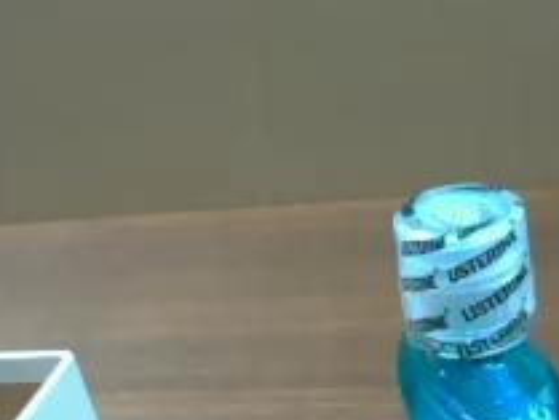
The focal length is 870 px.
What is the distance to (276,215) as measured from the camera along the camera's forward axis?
0.651m

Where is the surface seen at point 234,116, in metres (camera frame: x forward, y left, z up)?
(0.637, 0.030, 0.067)

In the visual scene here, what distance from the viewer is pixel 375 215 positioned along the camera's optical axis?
616mm

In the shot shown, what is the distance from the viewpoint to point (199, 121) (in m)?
0.647

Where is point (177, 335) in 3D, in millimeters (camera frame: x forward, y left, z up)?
(520, 57, -74)

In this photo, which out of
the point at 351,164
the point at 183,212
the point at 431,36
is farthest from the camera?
the point at 183,212

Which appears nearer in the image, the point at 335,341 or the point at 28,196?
the point at 335,341

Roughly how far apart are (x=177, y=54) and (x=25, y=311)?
7.95 inches

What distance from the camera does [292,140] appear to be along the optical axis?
0.635 m

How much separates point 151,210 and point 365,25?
0.228m

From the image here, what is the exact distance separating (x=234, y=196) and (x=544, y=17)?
0.867 ft

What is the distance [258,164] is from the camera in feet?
2.138

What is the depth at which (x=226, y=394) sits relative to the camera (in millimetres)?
455

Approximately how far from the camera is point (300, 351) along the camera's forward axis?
1.566 ft

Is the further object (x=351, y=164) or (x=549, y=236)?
(x=351, y=164)

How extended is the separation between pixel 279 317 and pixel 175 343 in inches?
2.43

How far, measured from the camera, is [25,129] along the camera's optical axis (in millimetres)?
687

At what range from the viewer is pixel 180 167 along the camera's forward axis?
669mm

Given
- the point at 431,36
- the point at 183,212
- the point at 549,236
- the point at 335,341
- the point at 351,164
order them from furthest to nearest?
the point at 183,212
the point at 351,164
the point at 431,36
the point at 549,236
the point at 335,341

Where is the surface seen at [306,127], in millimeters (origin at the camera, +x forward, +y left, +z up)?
(627, -21, 59)

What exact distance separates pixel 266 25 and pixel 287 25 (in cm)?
1.5

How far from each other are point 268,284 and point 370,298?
7.4cm
